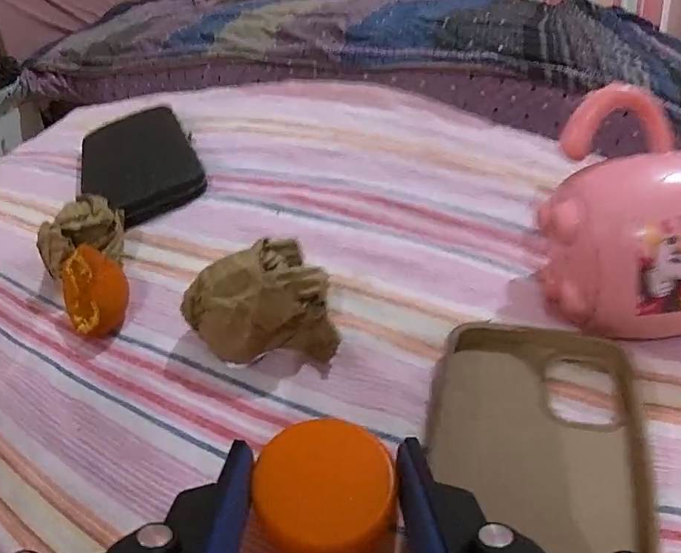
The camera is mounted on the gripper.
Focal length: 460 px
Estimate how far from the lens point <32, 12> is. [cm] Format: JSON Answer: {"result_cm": 113.7}
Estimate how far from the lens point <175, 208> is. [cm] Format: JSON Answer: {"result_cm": 25.7}
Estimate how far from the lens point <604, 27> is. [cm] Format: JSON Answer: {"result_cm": 105.0}
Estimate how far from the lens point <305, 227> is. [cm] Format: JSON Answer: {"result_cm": 23.0}
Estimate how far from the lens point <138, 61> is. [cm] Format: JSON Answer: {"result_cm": 93.5}
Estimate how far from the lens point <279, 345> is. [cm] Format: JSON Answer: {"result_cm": 16.4}
